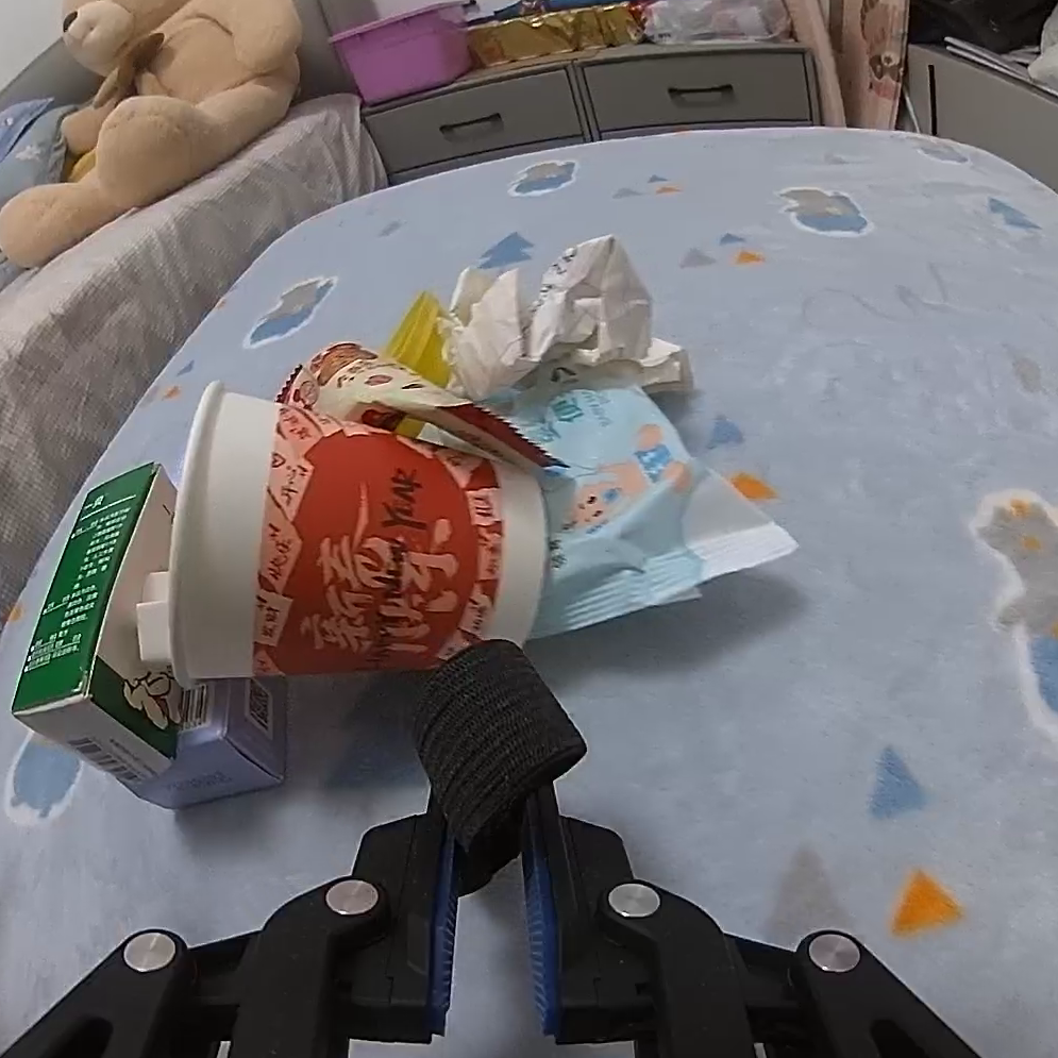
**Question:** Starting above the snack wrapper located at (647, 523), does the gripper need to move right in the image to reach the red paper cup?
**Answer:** No.

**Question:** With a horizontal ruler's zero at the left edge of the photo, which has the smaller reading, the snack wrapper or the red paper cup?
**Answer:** The red paper cup.

